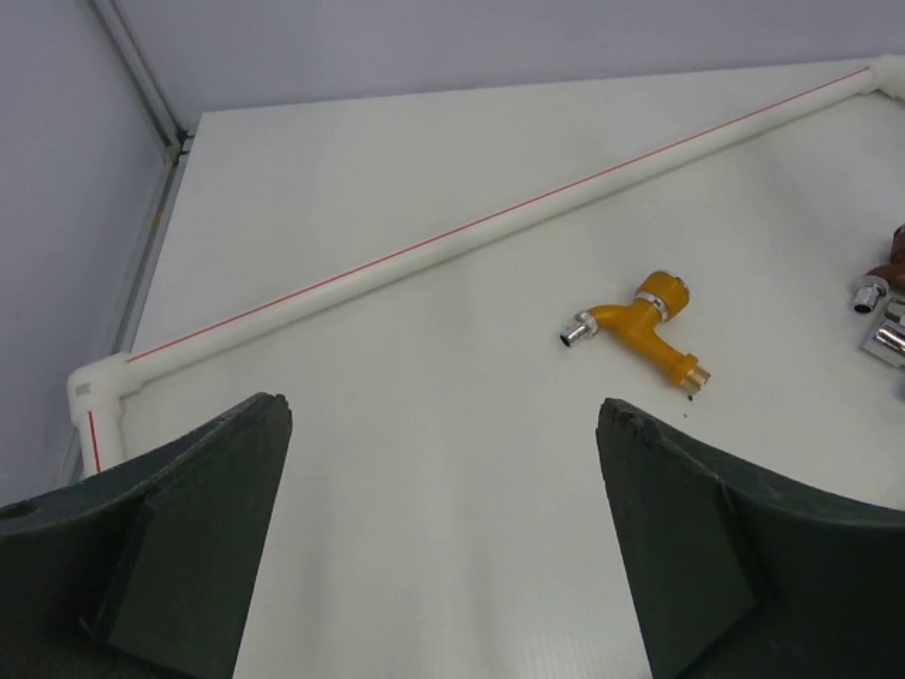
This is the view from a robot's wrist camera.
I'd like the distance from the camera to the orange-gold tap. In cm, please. 44.0 cm
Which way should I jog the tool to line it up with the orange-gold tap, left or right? Right
